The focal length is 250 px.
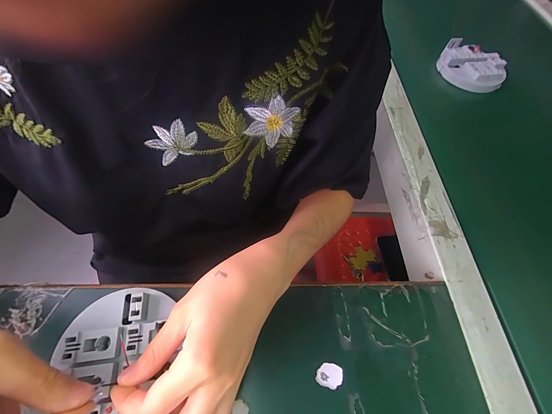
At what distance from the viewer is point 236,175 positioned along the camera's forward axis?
235 mm

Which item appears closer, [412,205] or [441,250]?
[441,250]

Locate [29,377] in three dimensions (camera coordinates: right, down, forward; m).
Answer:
(-0.136, 0.094, 0.138)

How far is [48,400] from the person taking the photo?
0.457 feet

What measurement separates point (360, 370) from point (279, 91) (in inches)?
9.13

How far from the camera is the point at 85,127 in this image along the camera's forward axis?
0.182 metres

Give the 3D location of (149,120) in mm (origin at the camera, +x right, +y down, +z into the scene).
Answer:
(-93, -64, 185)

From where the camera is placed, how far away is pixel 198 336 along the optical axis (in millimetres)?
150

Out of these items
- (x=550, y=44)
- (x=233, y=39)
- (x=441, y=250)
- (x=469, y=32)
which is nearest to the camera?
(x=233, y=39)

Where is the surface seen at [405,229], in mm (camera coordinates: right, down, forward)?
(161, 27, 311)

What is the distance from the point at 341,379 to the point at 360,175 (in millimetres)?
229

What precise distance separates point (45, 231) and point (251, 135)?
1.143 m

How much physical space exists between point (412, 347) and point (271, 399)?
5.01 inches

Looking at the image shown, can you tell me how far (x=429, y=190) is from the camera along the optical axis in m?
0.299

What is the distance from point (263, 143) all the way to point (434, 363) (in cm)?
23.8

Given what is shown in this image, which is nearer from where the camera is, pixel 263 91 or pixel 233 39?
pixel 233 39

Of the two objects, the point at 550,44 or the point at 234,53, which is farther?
the point at 550,44

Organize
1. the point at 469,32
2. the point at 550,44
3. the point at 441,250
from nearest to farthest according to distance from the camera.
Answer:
the point at 441,250 → the point at 550,44 → the point at 469,32

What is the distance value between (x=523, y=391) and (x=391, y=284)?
12.3 cm

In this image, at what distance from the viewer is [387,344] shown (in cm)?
21.6

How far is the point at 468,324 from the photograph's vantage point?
0.756 feet

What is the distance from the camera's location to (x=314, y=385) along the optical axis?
0.663 feet

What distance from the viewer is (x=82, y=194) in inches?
8.56
